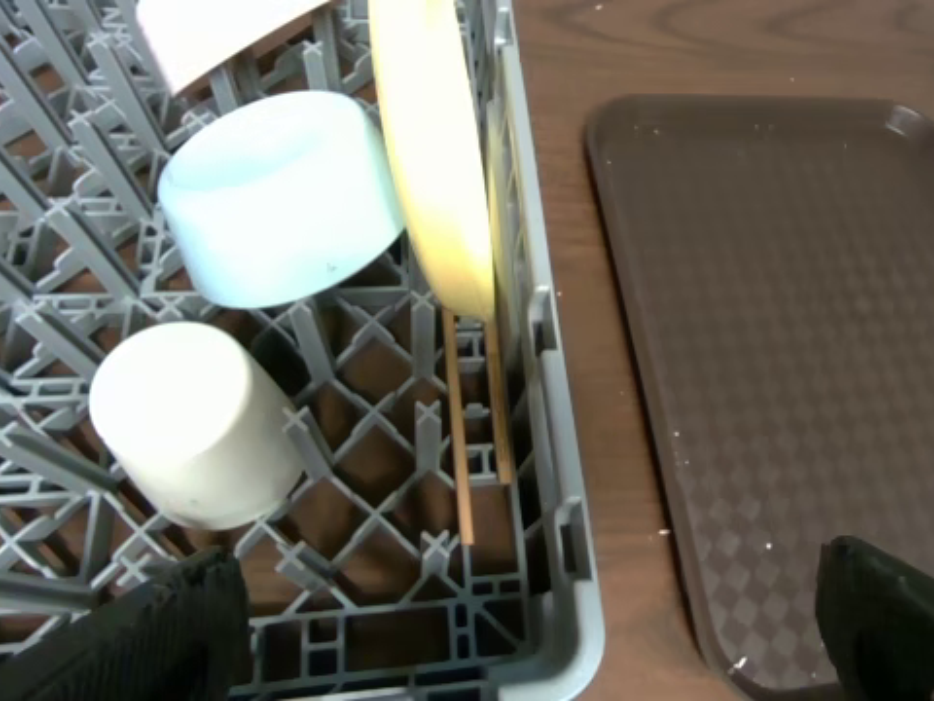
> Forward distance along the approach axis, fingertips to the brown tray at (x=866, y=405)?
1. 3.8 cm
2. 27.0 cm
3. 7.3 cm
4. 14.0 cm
2
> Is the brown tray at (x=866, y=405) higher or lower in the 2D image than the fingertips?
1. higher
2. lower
1
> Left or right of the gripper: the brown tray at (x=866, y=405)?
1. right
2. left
1
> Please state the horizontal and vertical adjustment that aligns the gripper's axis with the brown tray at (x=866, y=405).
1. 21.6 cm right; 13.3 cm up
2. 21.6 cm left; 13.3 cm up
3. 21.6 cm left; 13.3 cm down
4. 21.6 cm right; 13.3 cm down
4
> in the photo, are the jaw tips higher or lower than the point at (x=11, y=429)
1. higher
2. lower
2
